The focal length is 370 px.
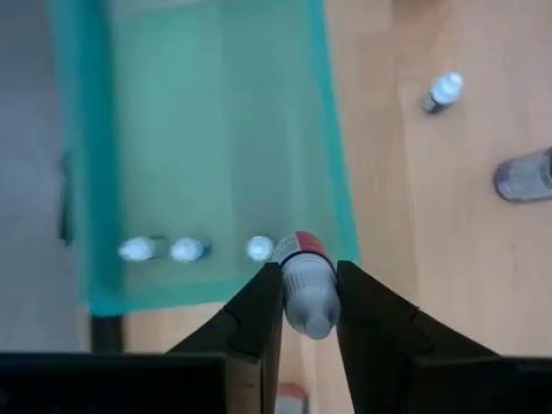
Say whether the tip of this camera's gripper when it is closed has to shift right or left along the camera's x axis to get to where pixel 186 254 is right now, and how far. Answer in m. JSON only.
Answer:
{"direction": "left", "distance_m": 0.073}

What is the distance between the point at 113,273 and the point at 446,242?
25.6 centimetres

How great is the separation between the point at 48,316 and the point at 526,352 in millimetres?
1311

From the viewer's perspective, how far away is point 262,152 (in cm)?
30.4

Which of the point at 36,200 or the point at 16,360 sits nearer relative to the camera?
the point at 16,360

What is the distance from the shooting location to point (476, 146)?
0.29 meters

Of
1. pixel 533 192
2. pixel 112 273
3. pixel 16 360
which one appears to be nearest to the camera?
pixel 16 360

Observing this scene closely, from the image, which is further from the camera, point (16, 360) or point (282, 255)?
point (282, 255)

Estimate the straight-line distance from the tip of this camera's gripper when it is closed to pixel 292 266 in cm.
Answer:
1.0

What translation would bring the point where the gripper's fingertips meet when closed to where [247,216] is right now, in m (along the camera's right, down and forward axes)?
(-0.032, -0.012, 0.192)

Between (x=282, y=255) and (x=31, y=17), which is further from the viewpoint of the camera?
(x=31, y=17)

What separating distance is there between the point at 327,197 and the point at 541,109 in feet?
0.58

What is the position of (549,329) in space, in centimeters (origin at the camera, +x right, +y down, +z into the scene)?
(20.4, 9.1, 27.5)

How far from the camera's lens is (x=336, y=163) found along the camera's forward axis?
29.6cm

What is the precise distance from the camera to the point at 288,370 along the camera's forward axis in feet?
0.95

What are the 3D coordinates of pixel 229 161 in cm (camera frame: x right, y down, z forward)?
(-3.8, -3.7, 30.6)

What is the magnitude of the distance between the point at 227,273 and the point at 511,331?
22.1 cm

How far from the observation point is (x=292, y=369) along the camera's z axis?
0.29 meters

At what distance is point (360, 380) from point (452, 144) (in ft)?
0.85

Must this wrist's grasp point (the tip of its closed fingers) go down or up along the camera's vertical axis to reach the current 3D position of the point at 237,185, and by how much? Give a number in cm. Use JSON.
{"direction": "up", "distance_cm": 3.7}

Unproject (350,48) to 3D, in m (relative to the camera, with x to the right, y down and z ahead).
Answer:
(0.060, -0.129, 0.304)

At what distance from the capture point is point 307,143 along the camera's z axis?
0.30m

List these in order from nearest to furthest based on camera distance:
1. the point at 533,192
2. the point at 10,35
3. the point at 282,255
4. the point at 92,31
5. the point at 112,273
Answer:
1. the point at 282,255
2. the point at 533,192
3. the point at 112,273
4. the point at 92,31
5. the point at 10,35

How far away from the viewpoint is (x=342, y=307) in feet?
0.29

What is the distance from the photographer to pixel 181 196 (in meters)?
0.31

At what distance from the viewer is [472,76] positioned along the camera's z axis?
0.29m

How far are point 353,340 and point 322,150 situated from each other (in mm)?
232
